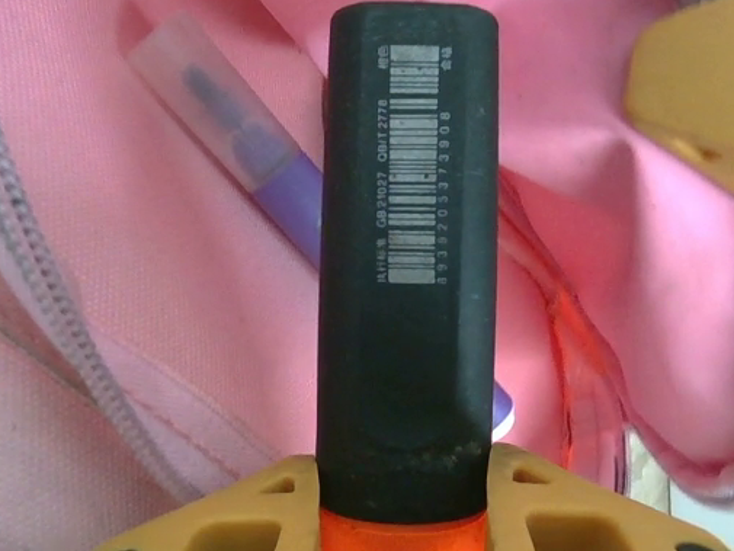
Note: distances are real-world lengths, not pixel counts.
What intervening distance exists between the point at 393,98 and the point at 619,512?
62 mm

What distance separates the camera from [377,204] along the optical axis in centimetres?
8.1

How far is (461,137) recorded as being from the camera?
8.1cm

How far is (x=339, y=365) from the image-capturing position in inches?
3.23

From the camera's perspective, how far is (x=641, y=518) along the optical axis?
67mm

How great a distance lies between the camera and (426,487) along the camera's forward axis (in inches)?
3.20

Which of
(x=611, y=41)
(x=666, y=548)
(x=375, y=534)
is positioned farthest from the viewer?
(x=611, y=41)

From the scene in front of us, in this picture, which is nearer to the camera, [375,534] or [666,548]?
[666,548]

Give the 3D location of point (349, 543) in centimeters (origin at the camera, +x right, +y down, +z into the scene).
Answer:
(-0.2, 3.9, 8.2)

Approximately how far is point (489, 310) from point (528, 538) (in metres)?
0.03

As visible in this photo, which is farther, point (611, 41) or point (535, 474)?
point (611, 41)

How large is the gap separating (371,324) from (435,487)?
25 mm

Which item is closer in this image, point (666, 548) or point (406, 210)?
point (666, 548)

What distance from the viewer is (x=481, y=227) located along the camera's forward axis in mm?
82

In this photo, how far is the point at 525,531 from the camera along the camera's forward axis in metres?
0.07

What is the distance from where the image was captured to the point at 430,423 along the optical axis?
8.1 centimetres

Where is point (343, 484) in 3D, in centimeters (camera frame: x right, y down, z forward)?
(-0.3, 3.1, 8.3)

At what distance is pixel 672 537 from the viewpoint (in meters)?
0.06

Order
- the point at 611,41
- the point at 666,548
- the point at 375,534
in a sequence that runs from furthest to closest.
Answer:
the point at 611,41 > the point at 375,534 > the point at 666,548

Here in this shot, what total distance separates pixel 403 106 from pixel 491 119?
1.4 centimetres

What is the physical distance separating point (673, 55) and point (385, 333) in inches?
2.37

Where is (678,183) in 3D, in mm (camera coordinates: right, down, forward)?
(61, -18, 107)
